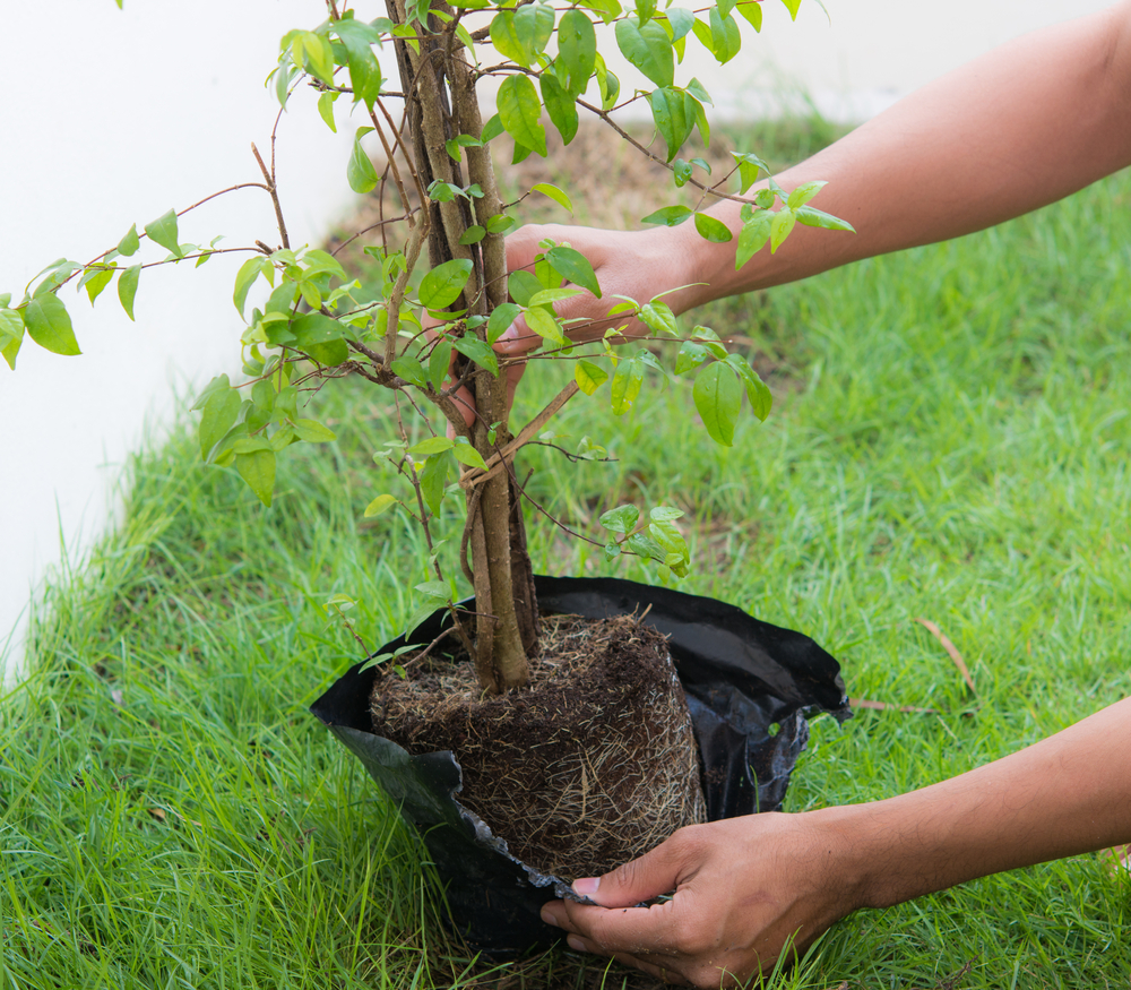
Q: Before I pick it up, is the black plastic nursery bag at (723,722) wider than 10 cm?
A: Yes
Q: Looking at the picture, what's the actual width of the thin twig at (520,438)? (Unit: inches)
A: 0.2 in
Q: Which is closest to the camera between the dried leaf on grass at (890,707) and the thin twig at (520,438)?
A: The thin twig
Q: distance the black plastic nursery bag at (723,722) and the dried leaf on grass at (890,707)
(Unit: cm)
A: 13.2 cm
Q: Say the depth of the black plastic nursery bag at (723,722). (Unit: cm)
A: 79.5 cm
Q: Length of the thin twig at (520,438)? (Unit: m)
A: 0.073 m
